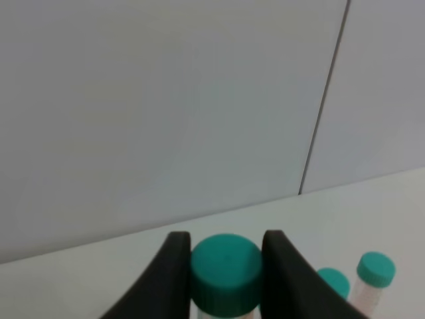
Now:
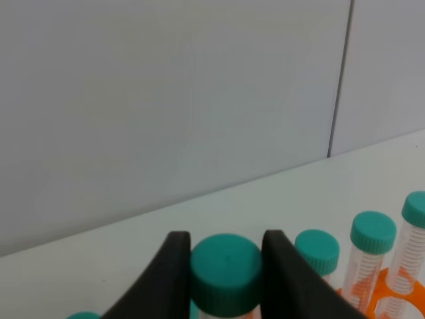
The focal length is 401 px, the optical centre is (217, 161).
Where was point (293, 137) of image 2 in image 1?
[268, 174]
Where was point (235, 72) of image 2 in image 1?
[221, 113]
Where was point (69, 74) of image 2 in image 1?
[65, 105]
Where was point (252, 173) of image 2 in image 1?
[227, 205]
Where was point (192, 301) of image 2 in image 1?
moved
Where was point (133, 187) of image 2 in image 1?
[112, 210]
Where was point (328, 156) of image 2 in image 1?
[300, 193]
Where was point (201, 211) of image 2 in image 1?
hidden
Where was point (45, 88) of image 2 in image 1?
[41, 115]
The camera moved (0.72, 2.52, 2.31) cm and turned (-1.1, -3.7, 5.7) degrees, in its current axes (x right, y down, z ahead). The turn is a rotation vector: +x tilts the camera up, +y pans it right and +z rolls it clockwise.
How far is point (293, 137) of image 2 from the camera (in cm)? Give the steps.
Match in image 1: (268, 174)
Lens distortion: small
Corrected for the turn = (268, 174) rotated by (1.1, 3.7, -5.7) degrees = (295, 160)
Parallax in y = 160 - 137 = 23 px
Pixels from centre = 160 - 161 = -1 px
Depth = (focal length · move down - pixels from centre · move ahead) / parallax = (401 · 2.52 - (-1) · 2.31) / 23 = (1010.52 - (-2.31)) / 23 = 1012.83 / 23 = 44.0 cm
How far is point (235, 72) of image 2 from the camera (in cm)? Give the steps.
Match in image 1: (221, 113)
Lens distortion: small
Corrected for the turn = (221, 113) rotated by (1.1, 3.7, -5.7) degrees = (242, 104)
Parallax in y = 104 - 72 = 32 px
Pixels from centre = 104 - 161 = -57 px
Depth = (focal length · move down - pixels from centre · move ahead) / parallax = (401 · 2.52 - (-57) · 2.31) / 32 = (1010.52 - (-131.67)) / 32 = 1142.19 / 32 = 35.7 cm
